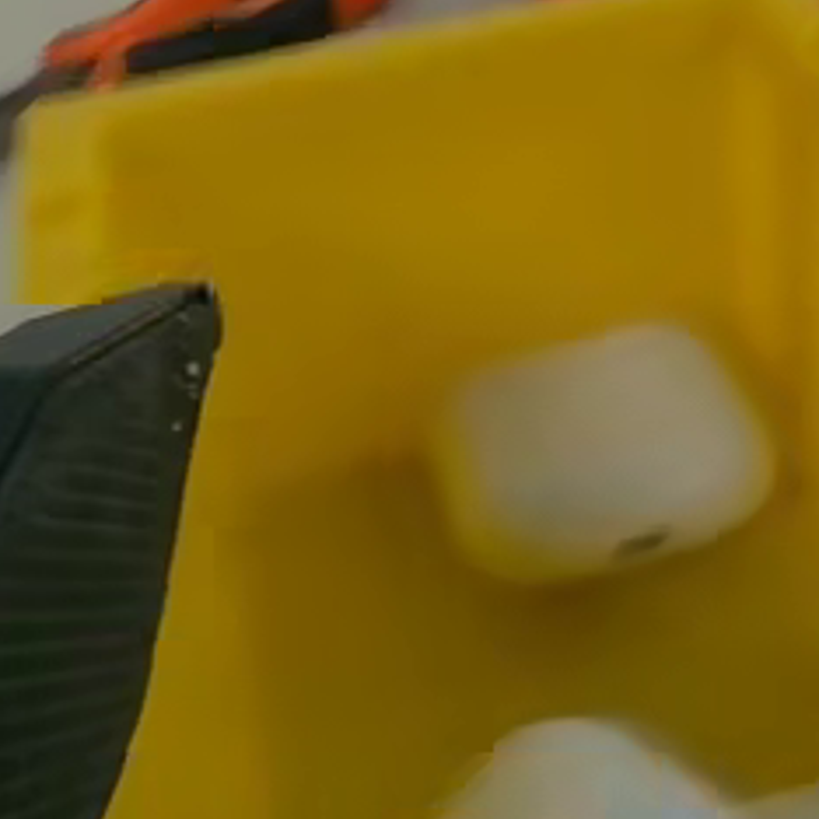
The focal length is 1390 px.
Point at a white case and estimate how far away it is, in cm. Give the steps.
Position in the image: (596, 453)
Edges: (451, 496), (754, 409)
Size in the image = √((754 - 451)² + (496 - 409)²) = 315 px
Real size ≈ 5.2 cm
Depth = focal length × real size / size in the image = 1390 × 5.2 / 315 = 22.9 cm
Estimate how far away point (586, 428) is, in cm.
22.3
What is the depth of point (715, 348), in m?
0.245
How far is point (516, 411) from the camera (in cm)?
23.2
